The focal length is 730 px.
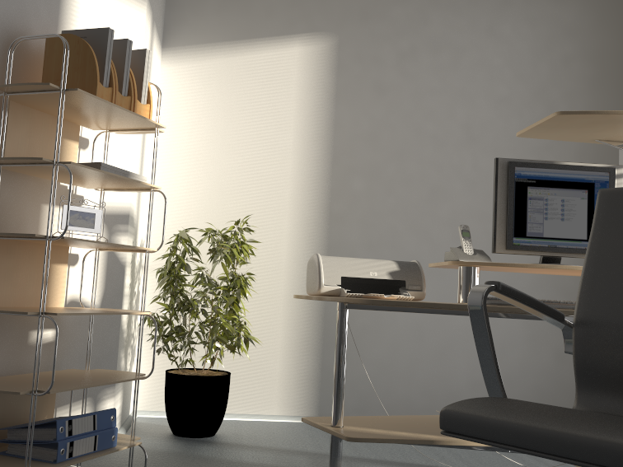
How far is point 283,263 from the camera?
14.2ft

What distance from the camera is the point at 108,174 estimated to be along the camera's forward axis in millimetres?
2600

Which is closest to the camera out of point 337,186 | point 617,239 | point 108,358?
point 617,239

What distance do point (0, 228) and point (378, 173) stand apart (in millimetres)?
2348

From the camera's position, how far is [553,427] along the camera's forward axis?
1.25 m

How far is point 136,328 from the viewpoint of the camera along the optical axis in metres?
4.04

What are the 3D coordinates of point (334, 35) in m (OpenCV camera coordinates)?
(0.14, -1.21, 4.46)

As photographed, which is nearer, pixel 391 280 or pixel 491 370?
pixel 491 370

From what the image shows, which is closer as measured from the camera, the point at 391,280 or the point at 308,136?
the point at 391,280

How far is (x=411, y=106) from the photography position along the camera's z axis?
14.7ft

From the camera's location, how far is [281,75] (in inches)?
173

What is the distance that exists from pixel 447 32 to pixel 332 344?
2062 mm

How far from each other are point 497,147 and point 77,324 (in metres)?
2.73

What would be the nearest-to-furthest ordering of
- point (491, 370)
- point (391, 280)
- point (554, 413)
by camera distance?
1. point (554, 413)
2. point (491, 370)
3. point (391, 280)

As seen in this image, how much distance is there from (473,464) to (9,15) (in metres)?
2.73

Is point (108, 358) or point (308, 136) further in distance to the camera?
point (308, 136)

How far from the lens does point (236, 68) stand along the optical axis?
14.3ft

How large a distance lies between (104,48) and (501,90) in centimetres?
272

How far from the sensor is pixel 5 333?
273cm

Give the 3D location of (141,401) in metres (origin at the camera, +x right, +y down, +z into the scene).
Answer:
(-0.96, 0.95, 4.17)

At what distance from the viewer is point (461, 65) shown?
14.9 feet

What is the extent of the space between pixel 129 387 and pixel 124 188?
4.63 ft

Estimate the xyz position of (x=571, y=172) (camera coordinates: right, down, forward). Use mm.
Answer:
(1018, -239, 2845)
